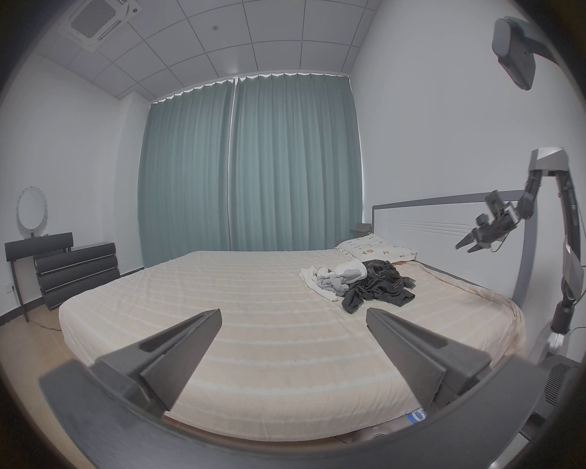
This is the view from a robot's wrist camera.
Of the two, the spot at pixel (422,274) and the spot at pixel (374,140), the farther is the spot at pixel (374,140).
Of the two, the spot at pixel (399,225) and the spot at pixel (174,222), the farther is the spot at pixel (174,222).
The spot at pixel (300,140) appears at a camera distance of 1.8 meters.
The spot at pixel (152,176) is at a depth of 1.8 meters.
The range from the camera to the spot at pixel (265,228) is 1.9 meters.
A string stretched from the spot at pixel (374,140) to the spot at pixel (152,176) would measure 3.0 meters.
